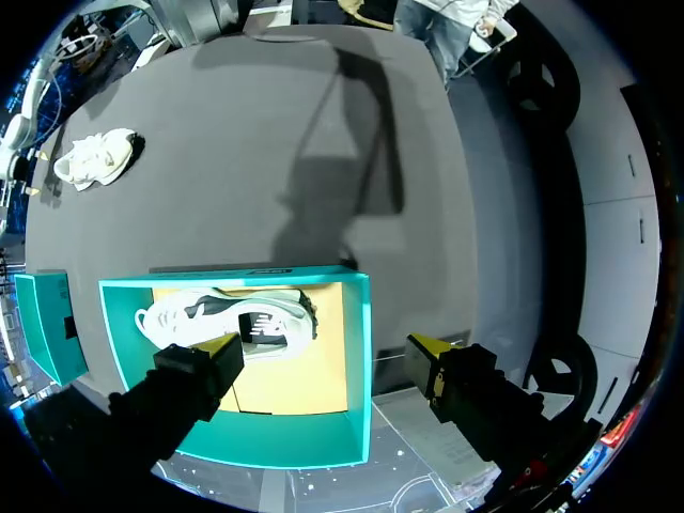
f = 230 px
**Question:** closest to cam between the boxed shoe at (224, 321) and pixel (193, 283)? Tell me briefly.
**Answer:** Pixel (193, 283) is in front.

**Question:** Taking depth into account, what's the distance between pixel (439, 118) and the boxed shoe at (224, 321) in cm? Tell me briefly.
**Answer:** Looks like 54.9 cm.

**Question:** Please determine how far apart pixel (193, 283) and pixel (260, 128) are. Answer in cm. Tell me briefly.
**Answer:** My estimate is 29.5 cm.

